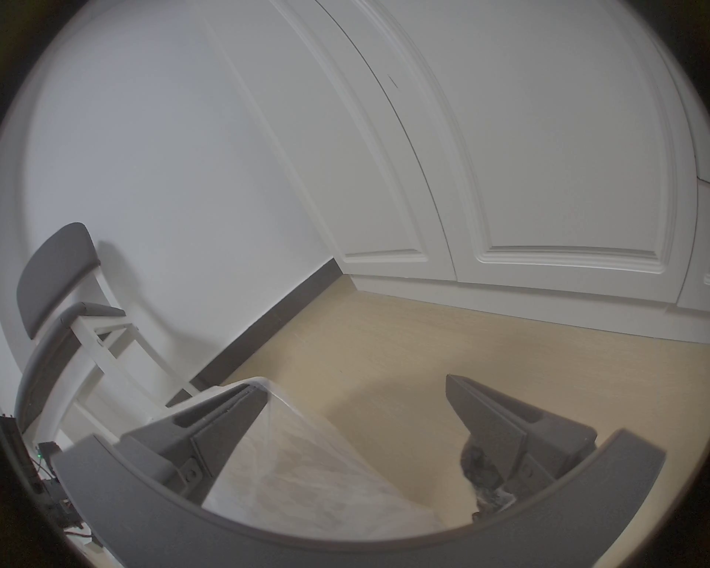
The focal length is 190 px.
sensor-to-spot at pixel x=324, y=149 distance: 0.35 m.
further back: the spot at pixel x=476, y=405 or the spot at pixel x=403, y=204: The spot at pixel x=403, y=204.
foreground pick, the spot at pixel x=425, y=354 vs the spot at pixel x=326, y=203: The spot at pixel x=425, y=354.
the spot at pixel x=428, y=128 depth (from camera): 0.20 m.
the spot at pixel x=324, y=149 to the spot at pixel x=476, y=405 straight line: 0.45 m.
